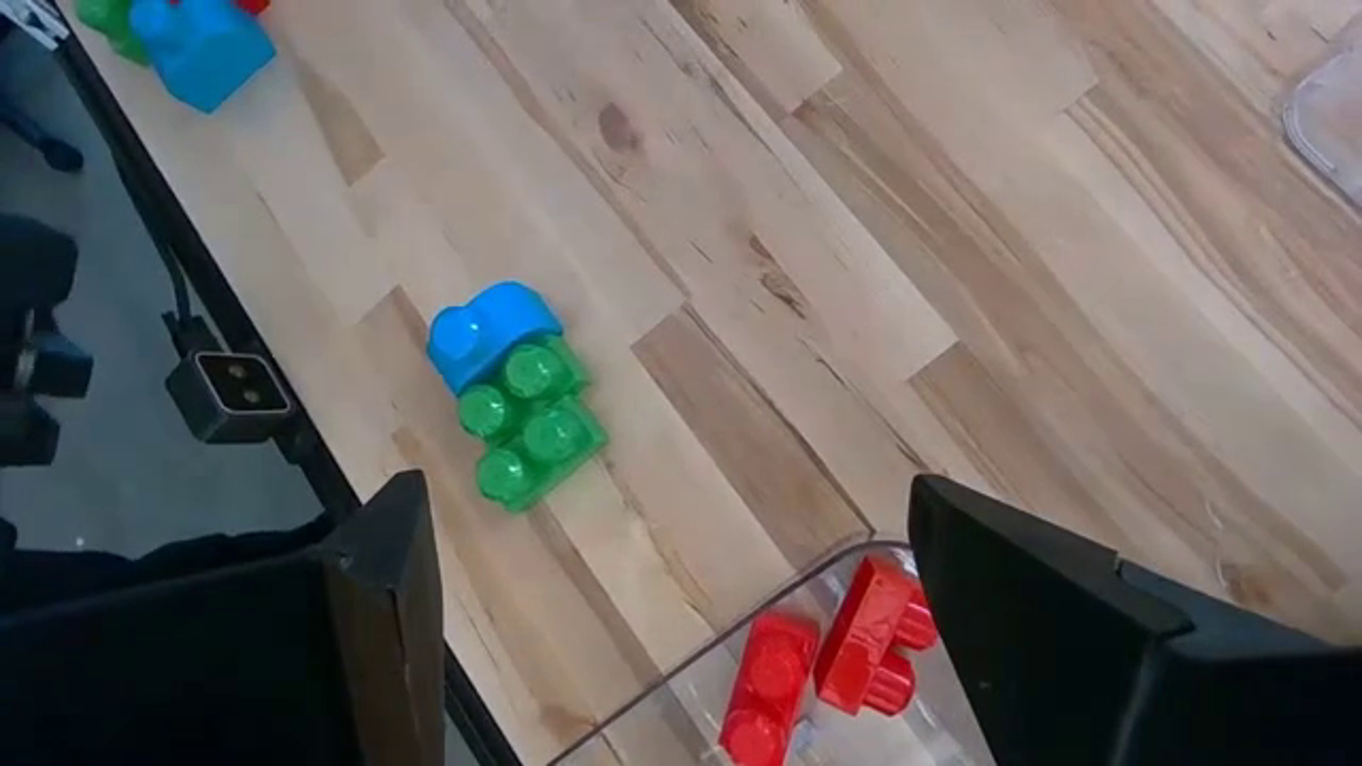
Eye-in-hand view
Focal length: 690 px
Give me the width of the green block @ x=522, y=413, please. I'd estimate 2.8 inches.
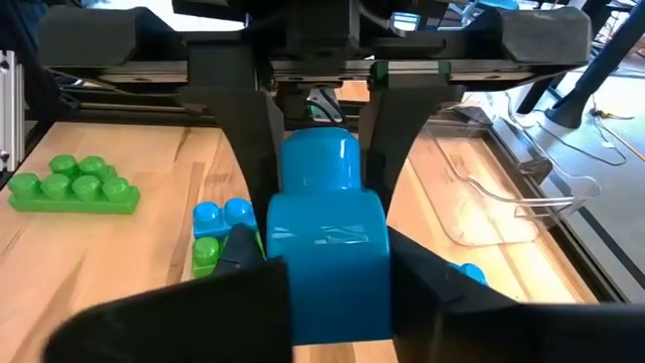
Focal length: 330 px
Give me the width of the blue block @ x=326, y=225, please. I'd estimate 1.2 inches.
